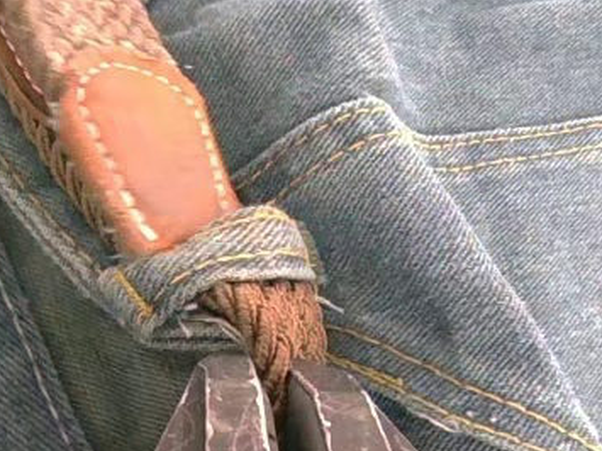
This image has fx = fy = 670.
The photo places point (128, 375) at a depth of 11 centimeters.
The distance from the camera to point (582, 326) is 17 centimeters.
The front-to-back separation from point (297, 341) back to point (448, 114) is 8 centimeters.
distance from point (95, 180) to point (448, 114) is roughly 10 centimeters
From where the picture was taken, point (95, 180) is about 10 centimeters away.
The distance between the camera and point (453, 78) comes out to 18 centimeters.
